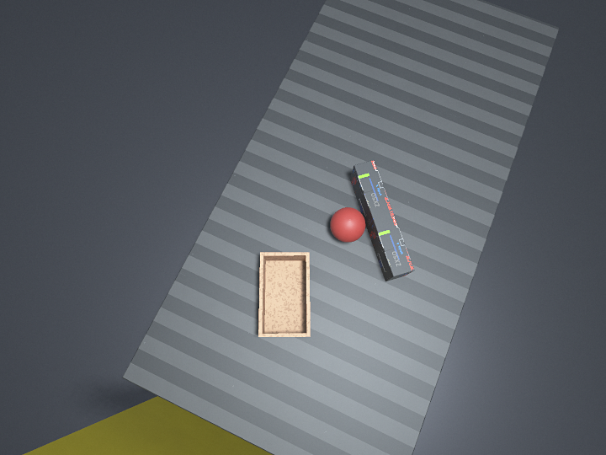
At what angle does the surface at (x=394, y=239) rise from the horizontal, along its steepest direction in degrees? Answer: 0
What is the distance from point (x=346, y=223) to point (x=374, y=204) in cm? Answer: 6.4
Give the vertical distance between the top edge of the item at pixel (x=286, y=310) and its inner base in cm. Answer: 5.2
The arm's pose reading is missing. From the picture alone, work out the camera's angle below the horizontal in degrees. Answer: 75
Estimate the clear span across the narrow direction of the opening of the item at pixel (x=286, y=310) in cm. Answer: 7.6
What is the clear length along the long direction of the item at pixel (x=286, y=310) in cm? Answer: 13.4
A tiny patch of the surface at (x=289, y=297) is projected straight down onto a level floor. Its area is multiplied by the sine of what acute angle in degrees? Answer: 90
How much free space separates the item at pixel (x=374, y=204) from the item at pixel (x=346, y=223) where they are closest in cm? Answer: 0.7
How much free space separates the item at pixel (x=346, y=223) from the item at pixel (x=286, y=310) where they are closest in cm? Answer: 6.0
